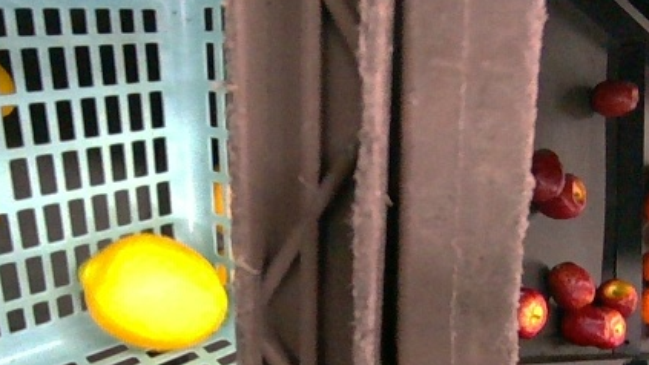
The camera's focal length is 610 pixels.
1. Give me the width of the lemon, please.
0.069 m
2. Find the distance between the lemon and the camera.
0.328 m, roughly.
